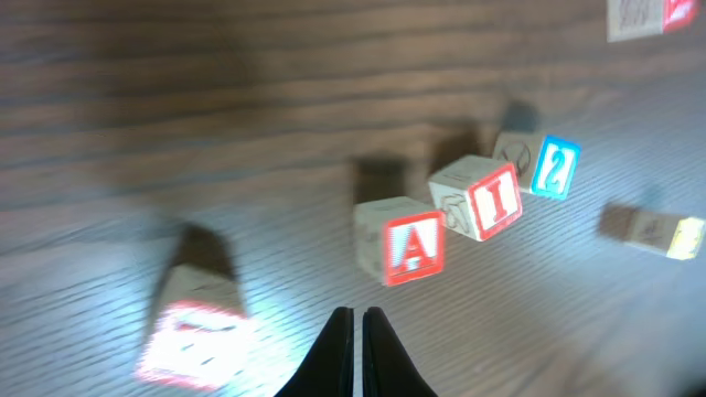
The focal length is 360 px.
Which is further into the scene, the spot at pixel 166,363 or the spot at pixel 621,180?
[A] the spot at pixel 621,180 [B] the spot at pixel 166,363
A
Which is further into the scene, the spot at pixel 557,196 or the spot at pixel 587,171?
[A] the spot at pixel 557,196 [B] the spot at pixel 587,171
B
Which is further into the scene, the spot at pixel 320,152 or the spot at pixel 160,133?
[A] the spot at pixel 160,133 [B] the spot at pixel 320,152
B
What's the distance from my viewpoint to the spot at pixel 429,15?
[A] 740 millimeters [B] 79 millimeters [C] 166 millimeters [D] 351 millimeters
C
